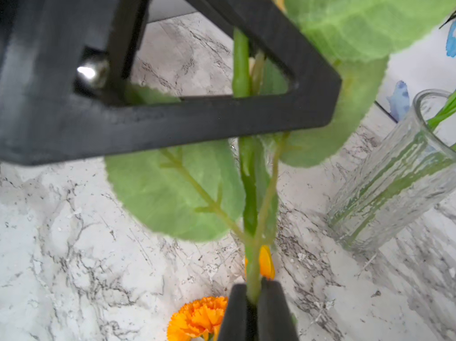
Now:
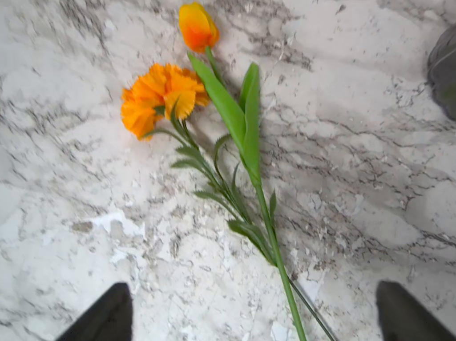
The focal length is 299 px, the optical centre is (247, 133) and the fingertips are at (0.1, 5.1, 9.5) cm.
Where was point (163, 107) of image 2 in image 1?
[209, 334]
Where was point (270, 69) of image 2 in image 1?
[305, 328]
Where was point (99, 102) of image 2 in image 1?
[151, 291]
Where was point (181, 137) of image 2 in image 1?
out of view
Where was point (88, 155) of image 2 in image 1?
out of view
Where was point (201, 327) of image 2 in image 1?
out of view
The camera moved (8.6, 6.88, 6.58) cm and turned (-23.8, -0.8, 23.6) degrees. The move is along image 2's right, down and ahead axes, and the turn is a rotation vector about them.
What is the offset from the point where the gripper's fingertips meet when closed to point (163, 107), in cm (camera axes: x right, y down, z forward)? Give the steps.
In image 1: (209, 334)
Lens distortion: small
With the camera's turn undone = (209, 334) rotated by (23.8, 0.8, -23.6) degrees = (266, 187)
Shift in x = 266 − 163 = 103 px
Pixels from centre = 266 − 247 = 19 px
Depth = (focal length × move right − pixels from centre × move ahead) ÷ shift = (299 × 8.6 − 19 × 6.58) ÷ 103 = (2571.4 − 125.02) ÷ 103 = 2446.38 ÷ 103 = 23.8 cm
Right of the camera ≈ -6.7 cm
Down from the camera ≈ -1.9 cm
From the fingertips = (right, down, depth) − fingertips = (-6.7, -1.9, 23.8) − (0.1, 5.1, 9.5) = (-6.8, -7.0, 14.3) cm
Between the fingers? no
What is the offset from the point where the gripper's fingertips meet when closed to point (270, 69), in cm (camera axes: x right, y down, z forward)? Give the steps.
In image 1: (305, 328)
Lens distortion: small, but non-square pixels can throw off triangulation
Estimated depth ≈ 28.7 cm
Right of the camera ≈ 2.2 cm
Down from the camera ≈ -5.7 cm
From the fingertips = (right, down, depth) − fingertips = (2.2, -5.7, 28.7) − (0.1, 5.1, 9.5) = (2.1, -10.8, 19.2) cm
Between the fingers? no
